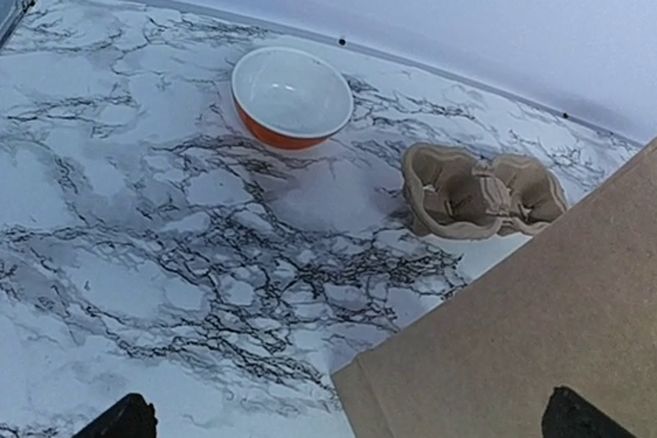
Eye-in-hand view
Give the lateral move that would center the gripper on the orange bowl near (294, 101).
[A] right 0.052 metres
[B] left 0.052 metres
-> B
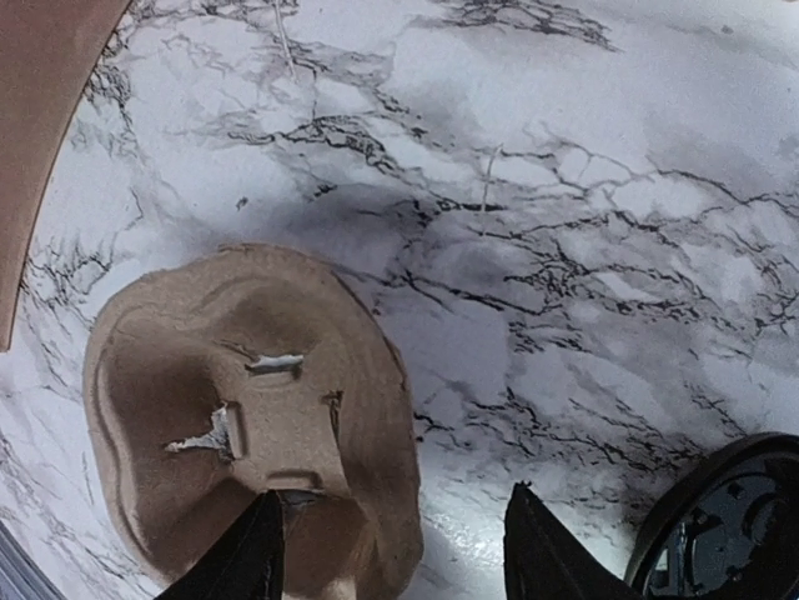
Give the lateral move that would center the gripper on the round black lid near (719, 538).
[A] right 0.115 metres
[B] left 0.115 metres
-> A
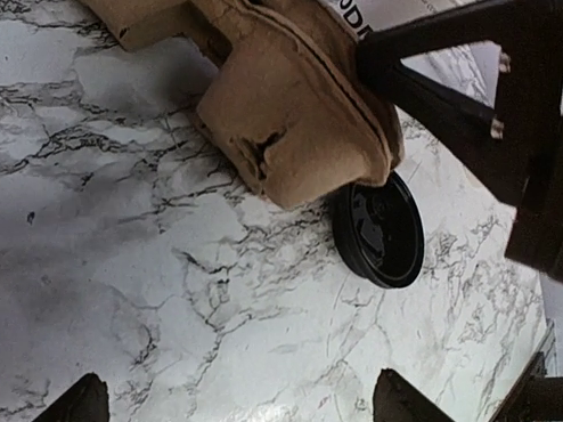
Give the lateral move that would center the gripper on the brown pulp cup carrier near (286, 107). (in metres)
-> Right 0.019 metres.
